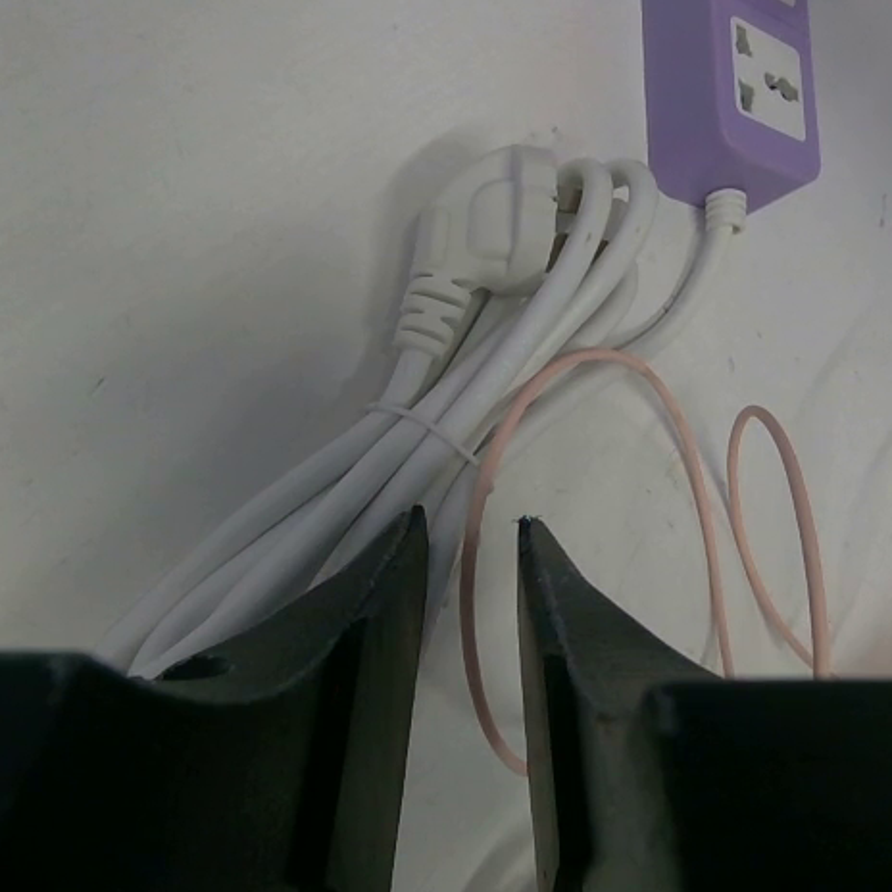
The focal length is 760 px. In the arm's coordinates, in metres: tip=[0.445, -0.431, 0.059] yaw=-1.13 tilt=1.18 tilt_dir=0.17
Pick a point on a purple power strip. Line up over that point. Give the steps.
Purple power strip: at (727, 45)
Where the gripper would land: (393, 545)
Error right in the image ≈ 0.087 m
Error up in the image ≈ 0.155 m
Image right, in the arm's axes = (cos(yaw), sin(yaw)) = (cos(-1.13), sin(-1.13)) = (0.427, -0.904)
Image up, in the arm's axes = (-sin(yaw), cos(yaw)) = (0.904, 0.427)
Move = error right × image right + error up × image up = 0.087 × (0.427, -0.904) + 0.155 × (0.904, 0.427) = (0.177, -0.012) m
Target = tip + move = (0.445, -0.431) + (0.177, -0.012) = (0.622, -0.443) m
Length of the move = √(0.177² + (-0.012)²) = 0.177 m
Lined up already (within 0.02 m)? 0.177 ≥ 0.02, so no
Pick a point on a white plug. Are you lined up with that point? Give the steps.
White plug: at (489, 227)
Where the gripper would land: (393, 545)
Error right in the image ≈ 0.005 m
Error up in the image ≈ 0.069 m
Image right, in the arm's axes = (cos(yaw), sin(yaw)) = (cos(-1.13), sin(-1.13)) = (0.427, -0.904)
Image up, in the arm's axes = (-sin(yaw), cos(yaw)) = (0.904, 0.427)
Move = error right × image right + error up × image up = 0.005 × (0.427, -0.904) + 0.069 × (0.904, 0.427) = (0.065, 0.025) m
Target = tip + move = (0.445, -0.431) + (0.065, 0.025) = (0.510, -0.406) m
Length of the move = √(0.065² + 0.025²) = 0.070 m
Lined up (within 0.02 m)? 0.070 ≥ 0.02, so no
